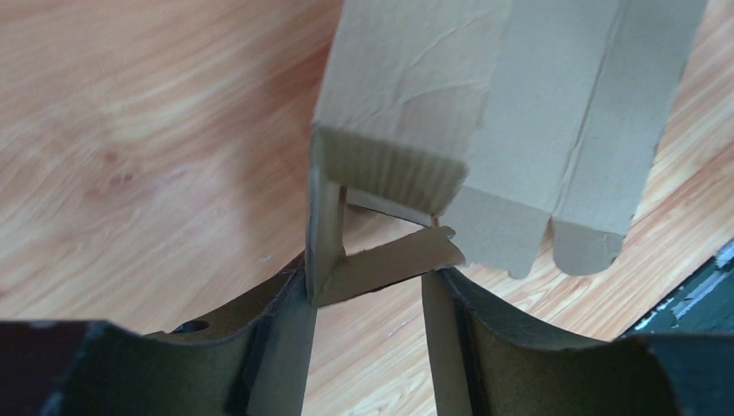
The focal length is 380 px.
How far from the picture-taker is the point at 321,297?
0.13 metres

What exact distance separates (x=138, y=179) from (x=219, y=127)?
4.5 cm

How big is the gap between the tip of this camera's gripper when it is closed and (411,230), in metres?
0.07

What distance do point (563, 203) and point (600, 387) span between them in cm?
22.5

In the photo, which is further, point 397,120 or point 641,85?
point 641,85

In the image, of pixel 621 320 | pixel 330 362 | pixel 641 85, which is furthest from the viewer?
pixel 621 320

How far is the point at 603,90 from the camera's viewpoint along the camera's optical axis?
0.778 ft

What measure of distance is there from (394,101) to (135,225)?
14.5cm

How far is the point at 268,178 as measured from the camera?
0.19 m

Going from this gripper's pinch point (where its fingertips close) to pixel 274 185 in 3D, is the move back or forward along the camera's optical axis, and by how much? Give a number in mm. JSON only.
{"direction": "forward", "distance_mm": 43}

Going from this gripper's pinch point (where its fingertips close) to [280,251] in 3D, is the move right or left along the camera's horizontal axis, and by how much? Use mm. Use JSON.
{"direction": "left", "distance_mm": 48}

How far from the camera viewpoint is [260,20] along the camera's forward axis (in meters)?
0.18

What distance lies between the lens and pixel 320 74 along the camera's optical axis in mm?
191

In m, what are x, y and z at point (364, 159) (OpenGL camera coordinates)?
(-0.003, 0.016, -0.115)

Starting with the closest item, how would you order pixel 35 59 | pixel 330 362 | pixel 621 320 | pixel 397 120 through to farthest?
pixel 397 120 → pixel 35 59 → pixel 330 362 → pixel 621 320

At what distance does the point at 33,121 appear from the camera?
161 mm

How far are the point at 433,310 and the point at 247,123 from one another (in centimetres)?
12.8

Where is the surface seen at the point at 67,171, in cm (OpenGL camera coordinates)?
(-13.8, 1.8, -16.7)

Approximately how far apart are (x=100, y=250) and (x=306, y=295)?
12.1cm

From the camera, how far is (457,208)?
222 mm

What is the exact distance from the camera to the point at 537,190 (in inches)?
9.25

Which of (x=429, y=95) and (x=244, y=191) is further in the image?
(x=244, y=191)

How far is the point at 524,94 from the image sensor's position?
0.22m

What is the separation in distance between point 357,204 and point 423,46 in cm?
10.5

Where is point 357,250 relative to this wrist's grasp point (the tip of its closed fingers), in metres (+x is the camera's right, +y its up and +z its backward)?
(-0.008, -0.004, -0.059)

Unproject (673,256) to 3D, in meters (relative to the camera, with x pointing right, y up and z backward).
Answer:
(0.224, -0.034, -0.275)

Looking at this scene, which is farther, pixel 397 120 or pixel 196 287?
pixel 196 287
